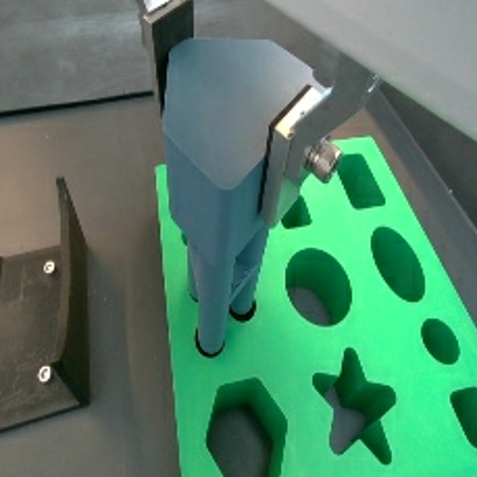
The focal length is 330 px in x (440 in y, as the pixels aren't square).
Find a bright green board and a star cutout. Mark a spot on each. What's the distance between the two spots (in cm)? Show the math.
Bright green board: pixel (415, 382), depth ≈ 22.4 cm
Star cutout: pixel (359, 405), depth ≈ 25.0 cm
Offset in the image plane ≈ 3.6 cm
Depth offset = 25.0 − 22.4 = 2.6 cm
Total distance = √(offset in the image plane² + depth offset²) = √(3.6² + 2.6²) = 4.4 cm
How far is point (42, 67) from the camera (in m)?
0.41
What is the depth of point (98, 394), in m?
0.26
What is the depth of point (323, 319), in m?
0.29
